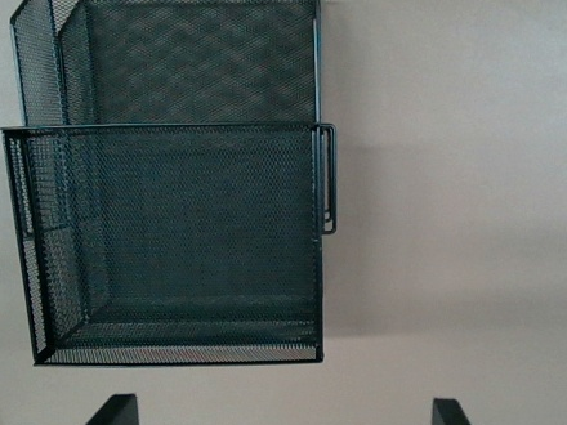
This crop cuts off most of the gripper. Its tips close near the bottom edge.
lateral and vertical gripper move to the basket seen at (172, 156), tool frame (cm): 14.7 to the left, 9.3 up
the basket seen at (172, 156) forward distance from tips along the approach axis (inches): 15.1
